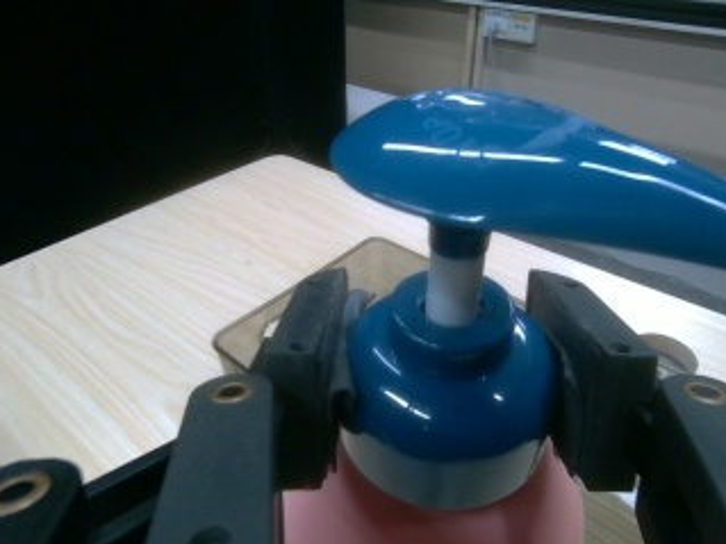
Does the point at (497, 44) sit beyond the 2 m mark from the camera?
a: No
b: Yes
a
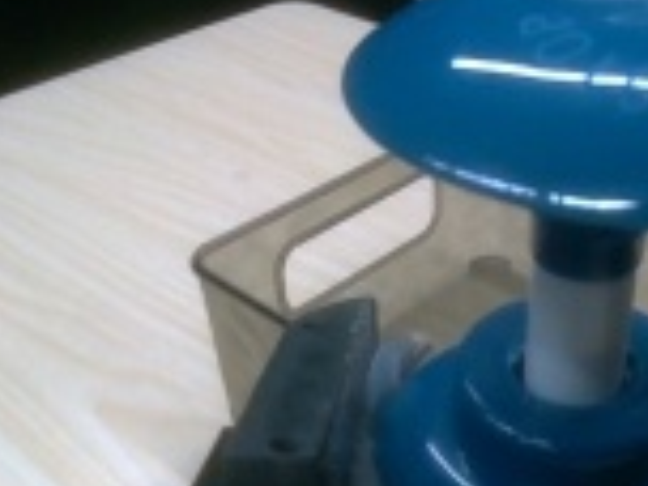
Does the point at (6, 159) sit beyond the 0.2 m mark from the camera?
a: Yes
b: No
a
